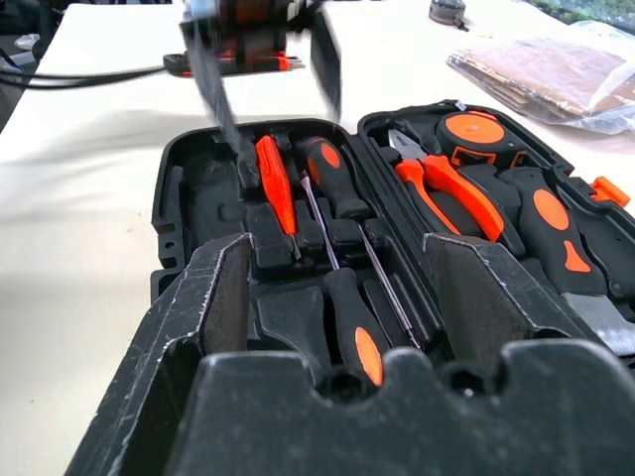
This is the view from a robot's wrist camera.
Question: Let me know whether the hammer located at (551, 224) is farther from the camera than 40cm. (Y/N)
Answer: N

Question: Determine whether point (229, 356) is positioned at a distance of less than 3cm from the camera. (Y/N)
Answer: N

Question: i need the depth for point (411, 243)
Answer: ~22.7cm

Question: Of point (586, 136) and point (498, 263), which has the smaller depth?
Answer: point (498, 263)

